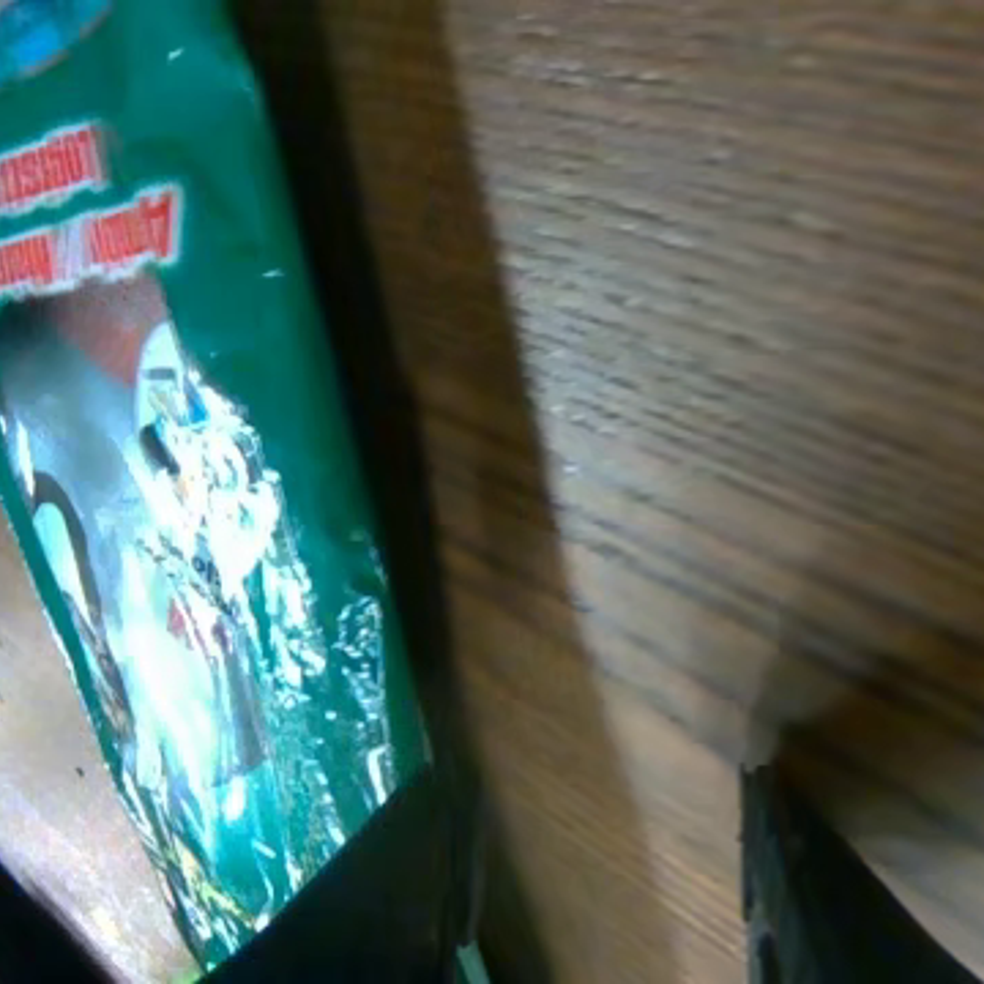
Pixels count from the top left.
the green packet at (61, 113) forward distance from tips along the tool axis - 3.5 centimetres
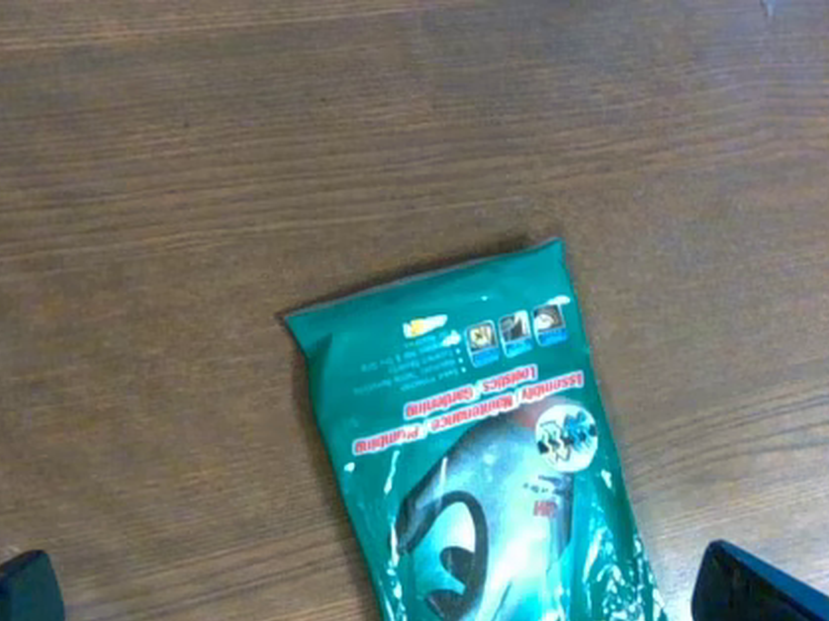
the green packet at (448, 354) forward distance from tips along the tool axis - 20.0 centimetres
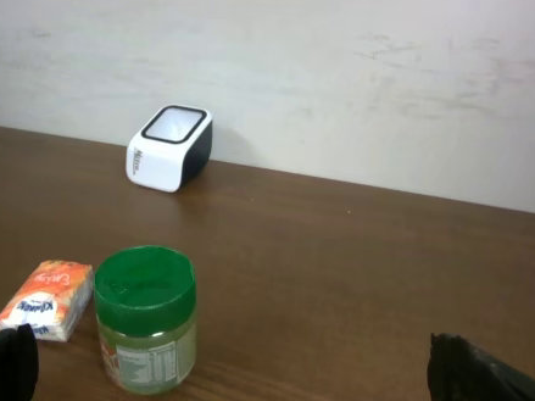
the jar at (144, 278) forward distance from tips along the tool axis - 14.0 centimetres
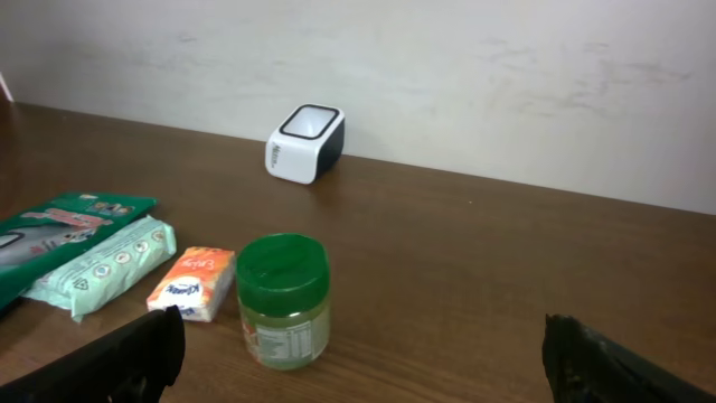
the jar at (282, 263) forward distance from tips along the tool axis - 14.0 centimetres
